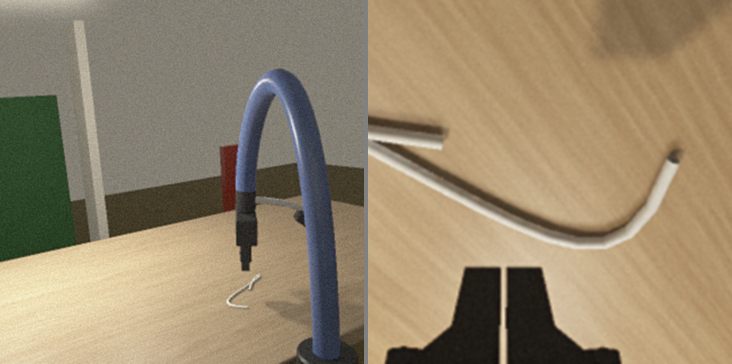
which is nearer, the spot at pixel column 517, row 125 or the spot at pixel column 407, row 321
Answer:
the spot at pixel column 517, row 125
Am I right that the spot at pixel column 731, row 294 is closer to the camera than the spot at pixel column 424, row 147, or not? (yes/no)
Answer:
no
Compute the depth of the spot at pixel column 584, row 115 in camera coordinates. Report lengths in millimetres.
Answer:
186 mm
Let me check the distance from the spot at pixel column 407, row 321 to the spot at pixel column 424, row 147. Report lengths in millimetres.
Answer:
95 mm
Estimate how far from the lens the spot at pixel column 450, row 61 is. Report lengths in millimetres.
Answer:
170 mm
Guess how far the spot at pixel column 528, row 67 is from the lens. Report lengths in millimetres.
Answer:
173 mm
